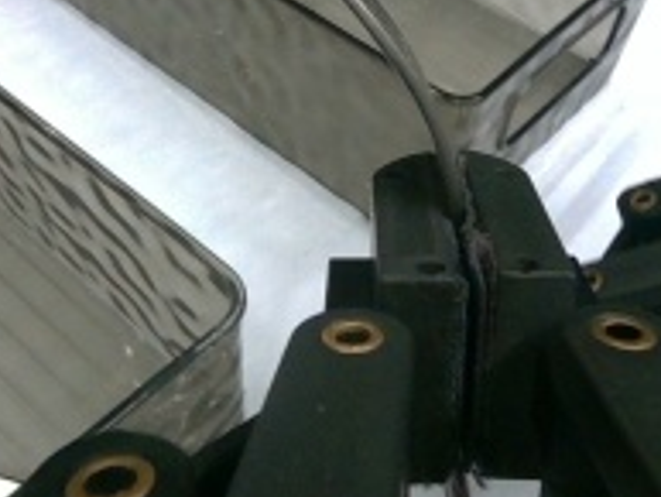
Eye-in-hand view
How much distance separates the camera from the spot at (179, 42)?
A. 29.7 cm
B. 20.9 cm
A
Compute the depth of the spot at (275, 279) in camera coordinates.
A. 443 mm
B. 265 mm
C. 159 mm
B
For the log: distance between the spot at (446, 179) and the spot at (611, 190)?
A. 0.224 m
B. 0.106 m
A
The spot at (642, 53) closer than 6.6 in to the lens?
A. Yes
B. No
B
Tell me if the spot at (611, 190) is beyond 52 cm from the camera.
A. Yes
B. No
B
